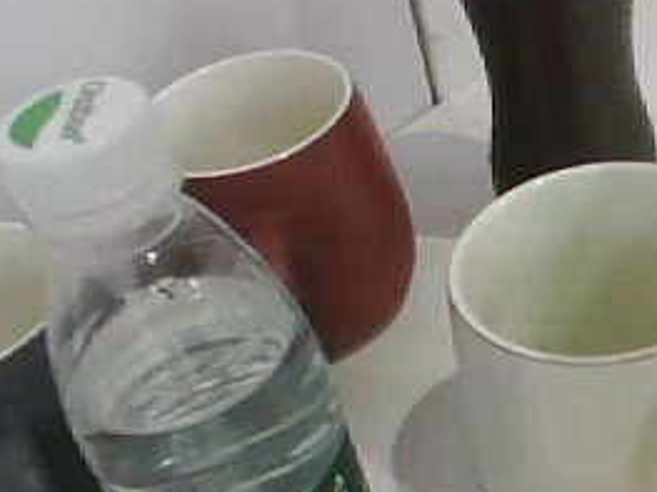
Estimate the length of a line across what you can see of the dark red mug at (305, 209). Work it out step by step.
True size ≈ 10.9 cm
Opposite edges: (235, 57), (367, 343)
Size in pixels = √((367 - 235)² + (343 - 57)²) = 315 px
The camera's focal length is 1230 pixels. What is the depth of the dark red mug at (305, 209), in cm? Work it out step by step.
Depth = focal length · true size / size in pixels = 1230 · 10.9 / 315 = 42.6 cm
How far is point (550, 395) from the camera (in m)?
0.295
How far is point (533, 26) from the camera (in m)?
0.385
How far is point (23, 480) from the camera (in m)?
0.322
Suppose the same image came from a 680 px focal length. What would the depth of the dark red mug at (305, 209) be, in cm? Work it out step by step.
Depth = focal length · true size / size in pixels = 680 · 10.9 / 315 = 23.5 cm
